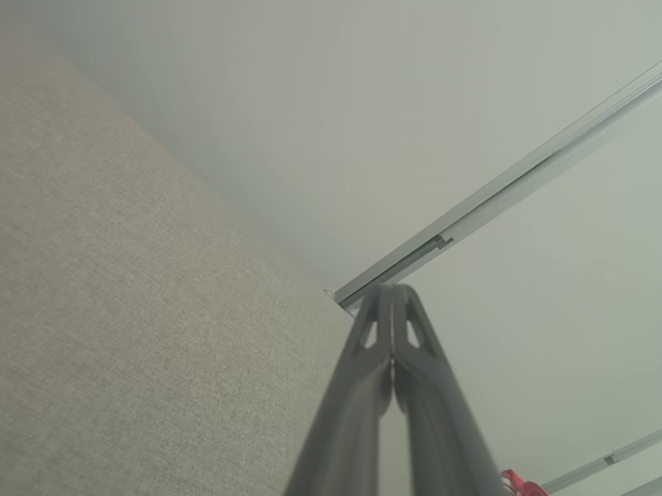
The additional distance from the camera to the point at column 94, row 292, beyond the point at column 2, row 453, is 7.7 cm.
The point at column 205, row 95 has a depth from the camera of 65.8 cm.
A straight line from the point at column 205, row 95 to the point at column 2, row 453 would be 58.6 cm long.
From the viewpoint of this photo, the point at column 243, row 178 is 71.8 cm away.
